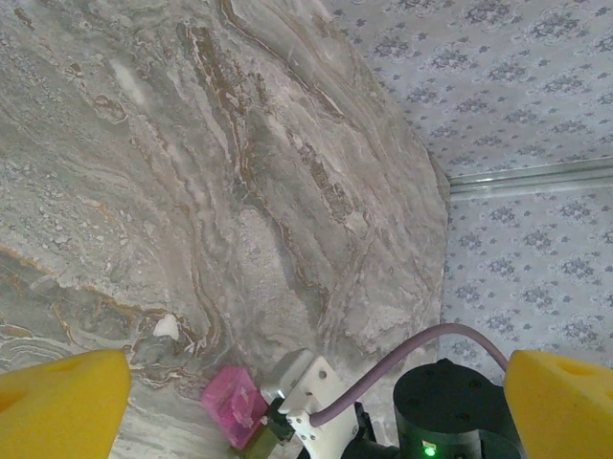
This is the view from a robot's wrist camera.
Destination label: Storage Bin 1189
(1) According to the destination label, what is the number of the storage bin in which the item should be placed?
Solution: The item should be placed in storage bin 1189.
(2) Hey, which is nearer the camera, the surface at (226, 284) or the surface at (453, 273)?
Solution: the surface at (226, 284)
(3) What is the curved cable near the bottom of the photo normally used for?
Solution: A cable of this kind is normally used to carry electrical power or signals.
(4) Depth comparison between the spot at (233, 406) and the surface at (3, 255): which is farther?
Solution: the spot at (233, 406)
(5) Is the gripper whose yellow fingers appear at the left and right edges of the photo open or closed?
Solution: The gripper is open.
(6) What distance separates the surface at (428, 184) from the camera?
Solution: about 724 millimetres
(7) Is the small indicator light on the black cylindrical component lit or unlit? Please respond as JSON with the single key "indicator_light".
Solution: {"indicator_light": "lit"}
(8) Need depth of the surface at (374, 47) from the camera.
Solution: about 543 millimetres
